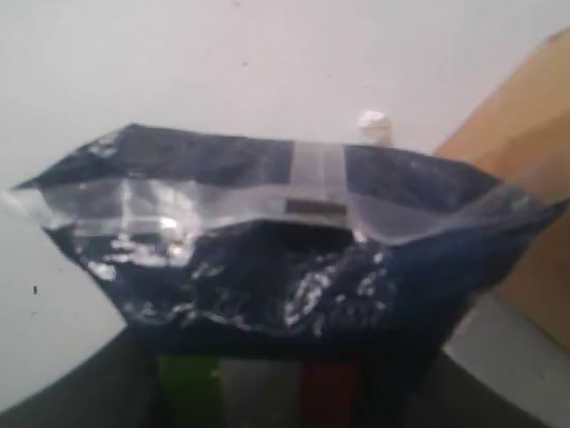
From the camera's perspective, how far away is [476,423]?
72mm

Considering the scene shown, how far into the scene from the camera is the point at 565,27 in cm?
32.9

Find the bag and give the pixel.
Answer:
[517,216]

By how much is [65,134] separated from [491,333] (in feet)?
0.848

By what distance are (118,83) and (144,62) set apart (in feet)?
0.060

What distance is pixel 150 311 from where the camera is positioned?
0.226ft

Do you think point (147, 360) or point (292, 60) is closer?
point (147, 360)

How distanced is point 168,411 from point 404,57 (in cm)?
27.2

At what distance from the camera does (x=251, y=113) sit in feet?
0.974

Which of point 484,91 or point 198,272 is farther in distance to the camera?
point 484,91

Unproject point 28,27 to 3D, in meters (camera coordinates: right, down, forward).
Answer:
(-0.141, -0.103, 0.288)

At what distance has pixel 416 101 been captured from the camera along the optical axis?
1.017 ft

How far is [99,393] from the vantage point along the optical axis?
7.4cm

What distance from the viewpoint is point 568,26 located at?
330mm

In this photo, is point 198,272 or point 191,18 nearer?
point 198,272

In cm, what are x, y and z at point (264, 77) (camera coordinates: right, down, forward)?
(-1.1, -7.9, 30.1)

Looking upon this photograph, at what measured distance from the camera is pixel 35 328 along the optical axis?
0.272 metres
